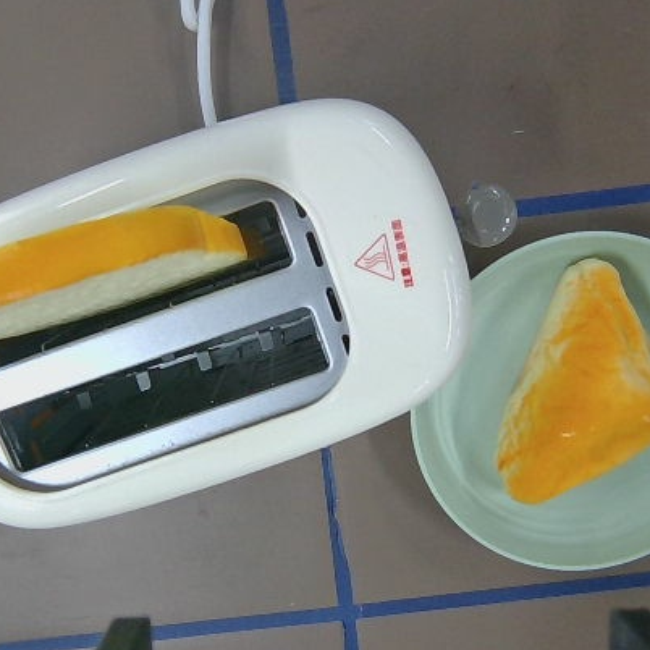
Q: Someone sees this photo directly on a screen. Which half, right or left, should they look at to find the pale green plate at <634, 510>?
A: right
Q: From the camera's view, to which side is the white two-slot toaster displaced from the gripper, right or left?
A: left
